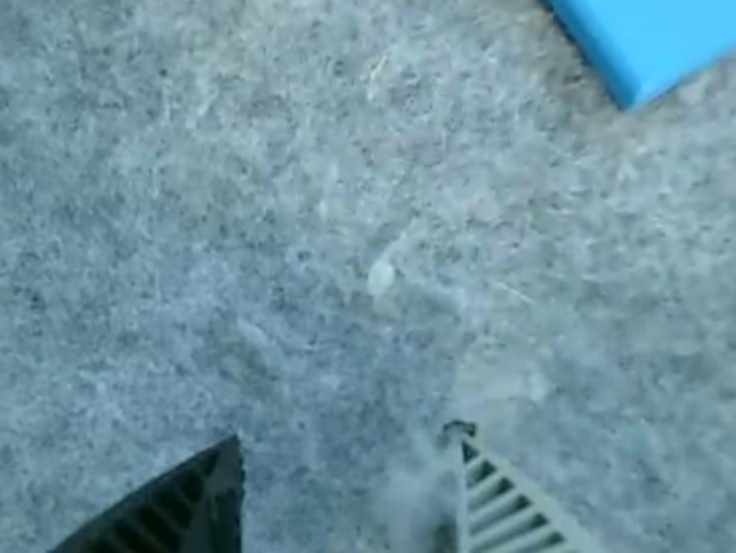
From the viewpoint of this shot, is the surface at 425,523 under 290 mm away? yes
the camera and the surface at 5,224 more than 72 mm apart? yes
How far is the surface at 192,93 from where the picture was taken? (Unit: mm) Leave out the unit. 143
